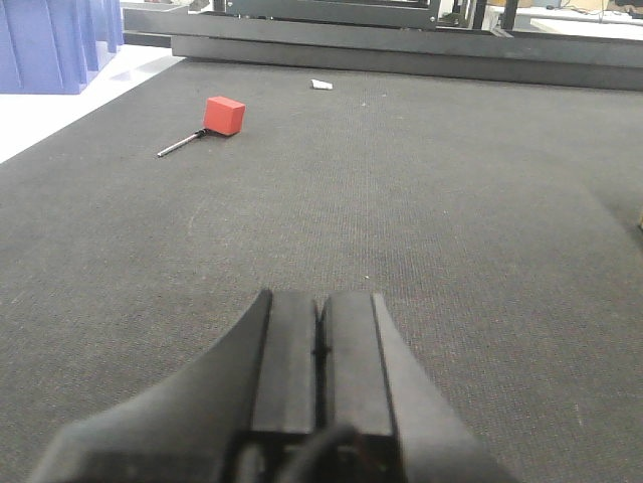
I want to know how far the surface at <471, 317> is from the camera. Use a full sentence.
From the look of it, the surface at <471, 317> is 0.319 m from the camera.
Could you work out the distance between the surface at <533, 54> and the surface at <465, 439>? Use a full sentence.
distance from the surface at <533, 54> to the surface at <465, 439> is roughly 1.103 m
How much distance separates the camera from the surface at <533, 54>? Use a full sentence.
In this image, the depth of the surface at <533, 54> is roughly 1.015 m.
